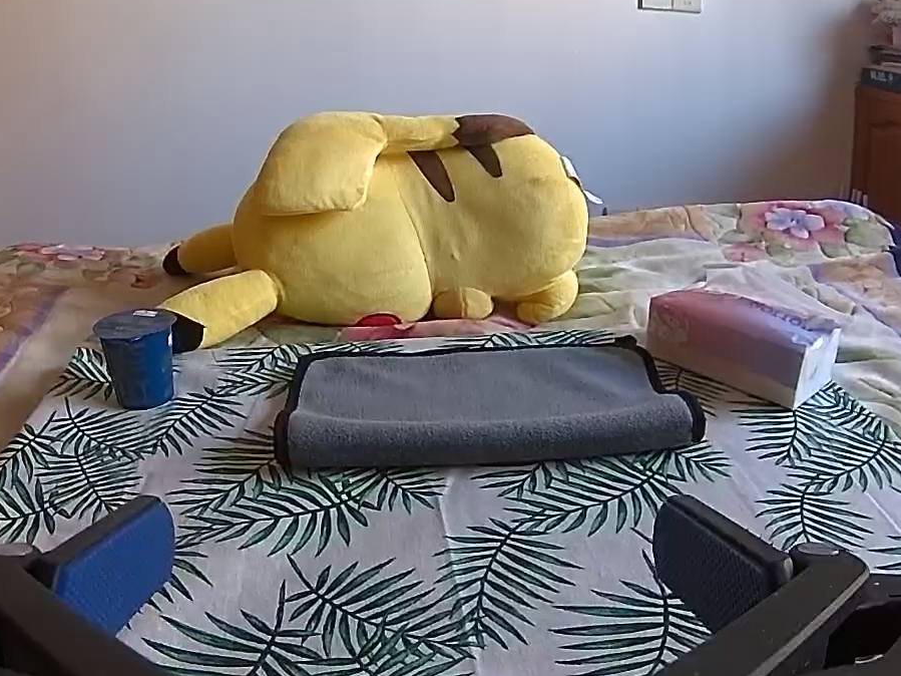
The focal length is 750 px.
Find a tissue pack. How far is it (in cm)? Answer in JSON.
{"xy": [744, 343], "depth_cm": 56.7}
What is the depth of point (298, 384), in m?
0.584
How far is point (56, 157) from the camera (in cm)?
170.9
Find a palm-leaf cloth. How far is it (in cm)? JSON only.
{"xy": [373, 569], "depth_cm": 39.0}
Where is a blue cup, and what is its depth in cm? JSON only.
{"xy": [137, 358], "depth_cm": 55.3}
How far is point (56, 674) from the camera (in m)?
0.067
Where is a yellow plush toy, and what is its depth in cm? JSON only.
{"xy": [403, 238], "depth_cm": 76.8}
